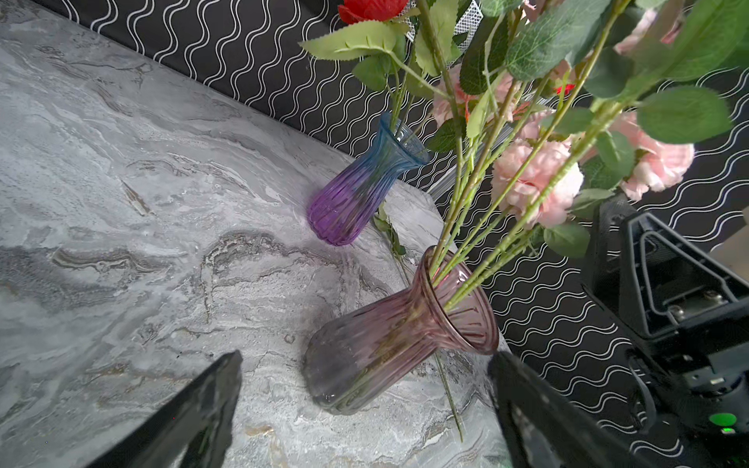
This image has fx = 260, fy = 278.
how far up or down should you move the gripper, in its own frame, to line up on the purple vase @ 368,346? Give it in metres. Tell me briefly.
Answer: Move 0.139 metres down.
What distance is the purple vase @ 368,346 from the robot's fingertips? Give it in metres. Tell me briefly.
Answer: The purple vase @ 368,346 sits 0.185 metres from the gripper's fingertips.
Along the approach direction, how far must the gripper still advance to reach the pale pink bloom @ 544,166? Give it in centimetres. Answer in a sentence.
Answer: The forward offset of the pale pink bloom @ 544,166 from the gripper's fingertips along the gripper's pointing direction is 13.9 centimetres.
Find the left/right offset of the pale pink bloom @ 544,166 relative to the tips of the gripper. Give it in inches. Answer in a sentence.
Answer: Measured left/right from the fingertips, the pale pink bloom @ 544,166 sits 5.4 inches right.
